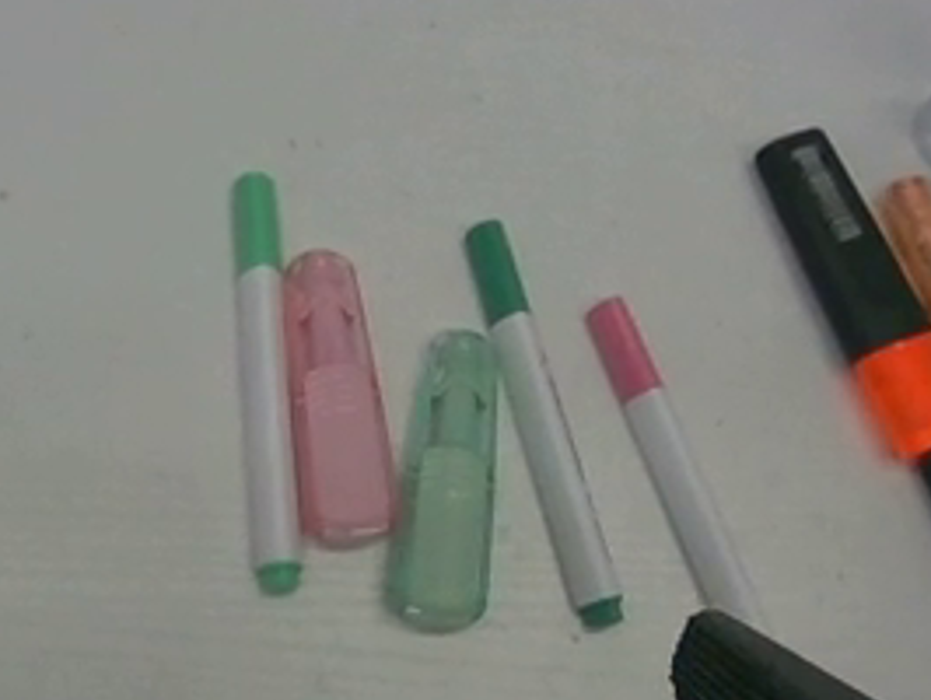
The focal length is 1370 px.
Measured against the pink-capped pen near (670, 453), the green-capped pen near (260, 376) falls to the left in the image.
from the camera's view, the pink-capped pen near (670, 453) is, relative to the pink highlighter near (334, 397), on the right.
Carrying the green-capped pen near (260, 376) to the green highlighter near (442, 481) means a horizontal move to the right in the frame.
